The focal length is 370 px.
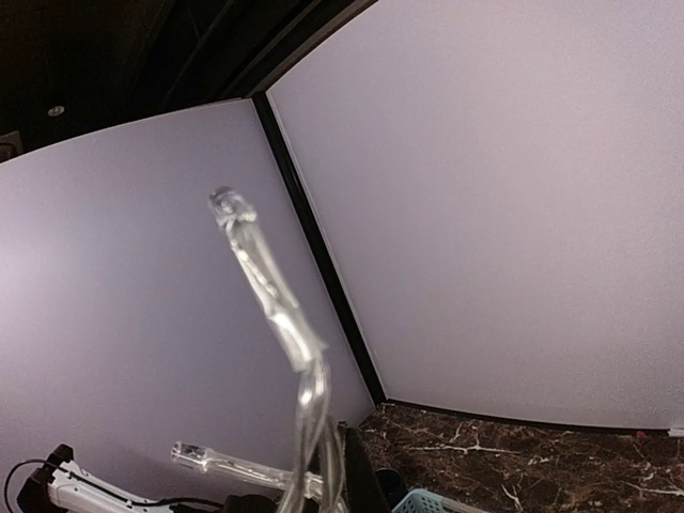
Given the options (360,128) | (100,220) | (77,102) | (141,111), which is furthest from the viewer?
(141,111)

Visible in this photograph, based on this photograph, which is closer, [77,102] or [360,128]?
[360,128]

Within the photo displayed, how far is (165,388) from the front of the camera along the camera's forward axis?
0.679 meters

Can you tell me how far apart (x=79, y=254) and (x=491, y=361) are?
889 millimetres

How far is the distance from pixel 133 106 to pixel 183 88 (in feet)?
1.949

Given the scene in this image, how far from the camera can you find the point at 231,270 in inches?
32.40

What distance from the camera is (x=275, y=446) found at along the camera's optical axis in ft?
2.695

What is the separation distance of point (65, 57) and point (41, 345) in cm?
298.9

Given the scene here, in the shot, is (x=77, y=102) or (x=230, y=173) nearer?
(x=230, y=173)

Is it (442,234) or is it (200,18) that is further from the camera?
(200,18)

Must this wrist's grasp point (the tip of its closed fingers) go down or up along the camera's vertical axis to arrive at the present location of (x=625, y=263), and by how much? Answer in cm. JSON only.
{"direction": "up", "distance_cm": 4.2}

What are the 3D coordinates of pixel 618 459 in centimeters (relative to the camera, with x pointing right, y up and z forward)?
(52.6, -37.1, 45.8)

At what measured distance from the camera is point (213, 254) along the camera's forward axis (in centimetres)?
79.7

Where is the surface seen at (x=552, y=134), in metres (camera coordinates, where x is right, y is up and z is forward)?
(0.349, 0.195, 0.487)

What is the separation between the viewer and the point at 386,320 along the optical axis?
0.923m

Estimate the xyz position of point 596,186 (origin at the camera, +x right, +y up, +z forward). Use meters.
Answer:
(0.415, 0.111, 0.464)

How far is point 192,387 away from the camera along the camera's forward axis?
72.0 cm

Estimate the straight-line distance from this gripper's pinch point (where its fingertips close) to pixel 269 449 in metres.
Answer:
0.846

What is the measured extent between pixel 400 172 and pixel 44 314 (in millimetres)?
768

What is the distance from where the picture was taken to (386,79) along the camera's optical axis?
665 millimetres

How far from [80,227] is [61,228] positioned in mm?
41

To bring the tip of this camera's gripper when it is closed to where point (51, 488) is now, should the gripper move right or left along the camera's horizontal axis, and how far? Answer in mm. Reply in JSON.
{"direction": "left", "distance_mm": 378}

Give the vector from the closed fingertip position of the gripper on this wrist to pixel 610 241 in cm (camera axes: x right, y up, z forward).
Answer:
(45.0, 7.8, 38.1)

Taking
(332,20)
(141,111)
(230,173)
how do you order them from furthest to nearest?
1. (141,111)
2. (332,20)
3. (230,173)

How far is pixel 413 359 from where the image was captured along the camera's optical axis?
2.970 feet

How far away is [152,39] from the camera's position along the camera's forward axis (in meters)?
2.497

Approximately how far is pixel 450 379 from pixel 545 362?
262mm
